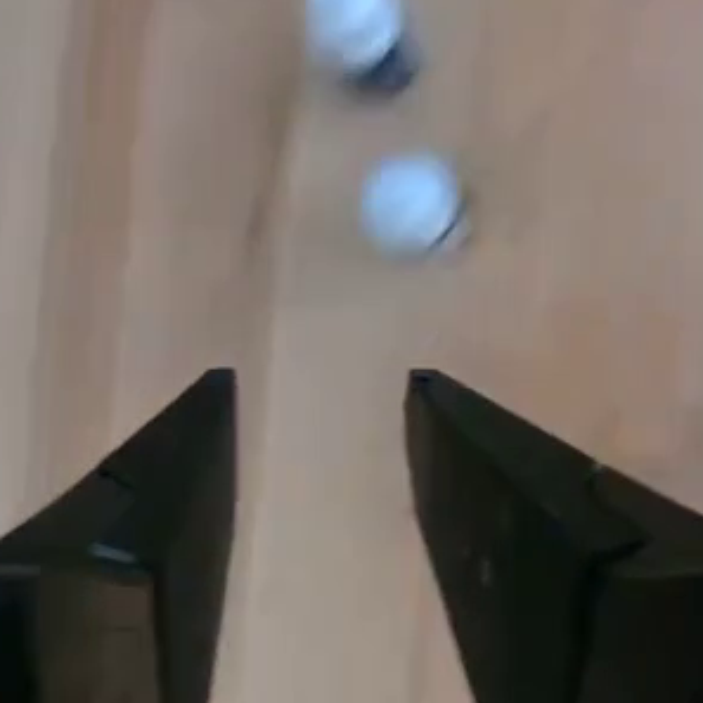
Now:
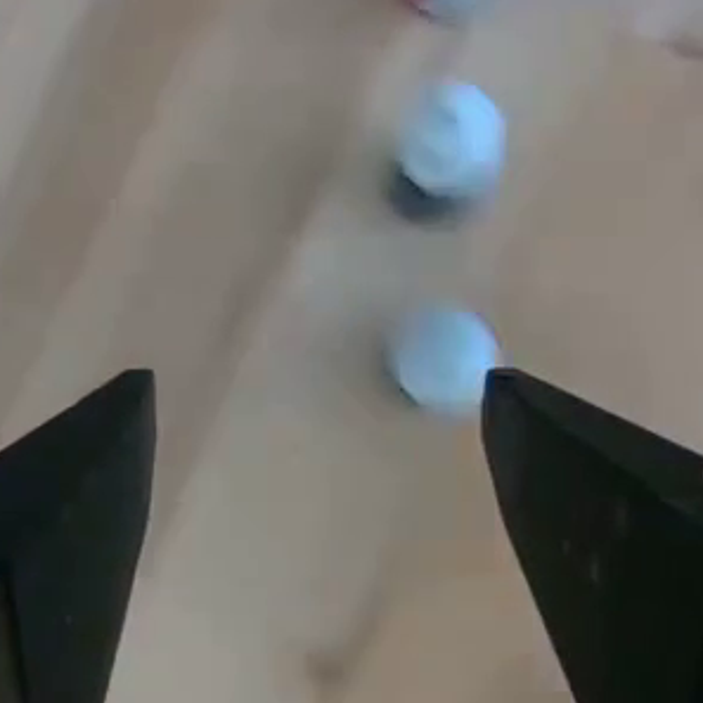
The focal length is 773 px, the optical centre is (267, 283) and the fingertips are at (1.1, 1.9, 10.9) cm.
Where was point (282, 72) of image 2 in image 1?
[228, 17]
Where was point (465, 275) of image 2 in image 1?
[433, 129]
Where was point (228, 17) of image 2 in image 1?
out of view
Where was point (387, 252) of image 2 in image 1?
[361, 133]
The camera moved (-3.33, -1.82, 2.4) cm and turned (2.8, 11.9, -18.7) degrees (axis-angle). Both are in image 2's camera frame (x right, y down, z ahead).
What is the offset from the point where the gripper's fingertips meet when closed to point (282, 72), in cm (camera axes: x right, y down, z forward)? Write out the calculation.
Match in image 1: (228, 17)
Lens distortion: small
With the camera's turn undone = (228, 17) rotated by (-2.8, -11.9, 18.7) degrees = (151, 29)
Shift in x = 151 - 282 = -131 px
Pixels from centre = 151 - 267 = -116 px
Depth = (focal length · move right - pixels from centre · move ahead) / shift = (773 · (-3.33) - (-116) · 2.4) / (-131) = (-2574.09 - (-278.4)) / (-131) = -2295.69 / (-131) = 17.5 cm
Right of the camera = (x - centre x) · depth / focal length = (282 - 267) · 17.5 / 773 = 0.3 cm
Down from the camera = (y - centre y) · depth / focal length = (72 - 283) · 17.5 / 773 = -4.8 cm
From the fingertips = (right, down, depth) - fingertips = (0.3, -4.8, 17.5) - (1.1, 1.9, 10.9) = (-0.8, -6.7, 6.6) cm
Between the fingers? no
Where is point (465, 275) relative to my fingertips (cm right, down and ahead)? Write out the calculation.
Match in image 1: (433, 129)
Lens distortion: small
With the camera's turn undone = (433, 129) rotated by (-2.8, -11.9, 18.7) degrees = (305, 205)
Shift in x = 305 - 465 = -160 px
Pixels from centre = 305 - 267 = 38 px
Depth = (focal length · move right - pixels from centre · move ahead) / shift = (773 · (-3.33) - 38 · 2.4) / (-160) = (-2574.09 - 91.2) / (-160) = -2665.29 / (-160) = 16.7 cm
Right of the camera = (x - centre x) · depth / focal length = (465 - 267) · 16.7 / 773 = 4.3 cm
Down from the camera = (y - centre y) · depth / focal length = (275 - 283) · 16.7 / 773 = -0.2 cm
From the fingertips = (right, down, depth) - fingertips = (4.3, -0.2, 16.7) - (1.1, 1.9, 10.9) = (3.2, -2.1, 5.8) cm
Between the fingers? no
